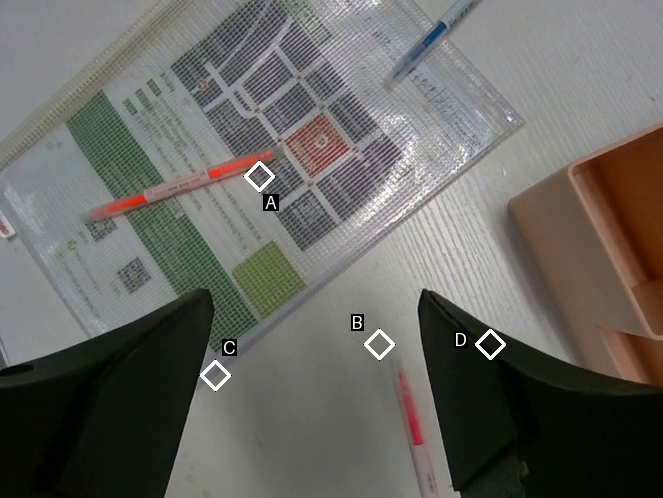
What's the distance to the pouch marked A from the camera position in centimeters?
28.1
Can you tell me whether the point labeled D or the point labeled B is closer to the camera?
point labeled D
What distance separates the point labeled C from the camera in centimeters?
27.9
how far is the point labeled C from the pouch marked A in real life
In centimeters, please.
14.0
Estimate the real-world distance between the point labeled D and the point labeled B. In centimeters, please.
17.6
